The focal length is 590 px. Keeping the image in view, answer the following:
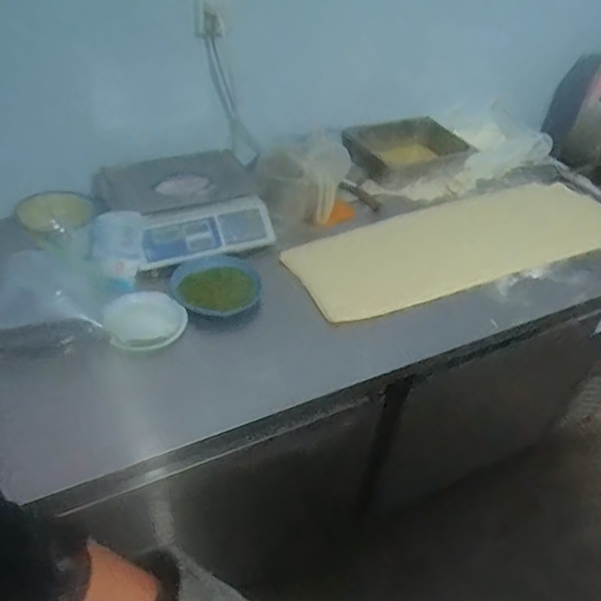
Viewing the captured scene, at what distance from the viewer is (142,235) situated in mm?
1283

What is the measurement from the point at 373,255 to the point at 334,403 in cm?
44.2

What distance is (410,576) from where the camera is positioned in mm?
1973

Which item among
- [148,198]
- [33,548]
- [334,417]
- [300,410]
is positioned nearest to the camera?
[33,548]

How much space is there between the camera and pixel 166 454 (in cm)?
101.5

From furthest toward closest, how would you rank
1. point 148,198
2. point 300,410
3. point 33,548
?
point 148,198
point 300,410
point 33,548

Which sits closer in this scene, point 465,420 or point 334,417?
point 334,417

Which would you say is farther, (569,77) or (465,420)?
(569,77)

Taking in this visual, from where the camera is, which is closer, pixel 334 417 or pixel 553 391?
pixel 334 417

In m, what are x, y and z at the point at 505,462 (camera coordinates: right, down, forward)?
(0.700, 0.554, 1.999)

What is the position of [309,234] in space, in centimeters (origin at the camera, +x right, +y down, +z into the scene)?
(2.1, -16.7, 147.7)

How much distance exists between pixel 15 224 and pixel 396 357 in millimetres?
870

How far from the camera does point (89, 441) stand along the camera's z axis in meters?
1.17

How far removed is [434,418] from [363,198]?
617 mm

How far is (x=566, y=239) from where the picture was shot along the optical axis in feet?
4.99

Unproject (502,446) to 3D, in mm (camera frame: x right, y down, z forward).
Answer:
(597, 431, 1728)

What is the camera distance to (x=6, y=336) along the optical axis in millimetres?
1085

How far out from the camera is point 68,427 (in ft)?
3.81

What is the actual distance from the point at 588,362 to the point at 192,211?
1162 mm

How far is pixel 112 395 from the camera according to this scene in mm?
1164

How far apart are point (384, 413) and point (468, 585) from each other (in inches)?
40.11

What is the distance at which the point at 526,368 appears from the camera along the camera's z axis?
1564 mm

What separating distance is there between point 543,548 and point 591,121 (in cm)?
141.0
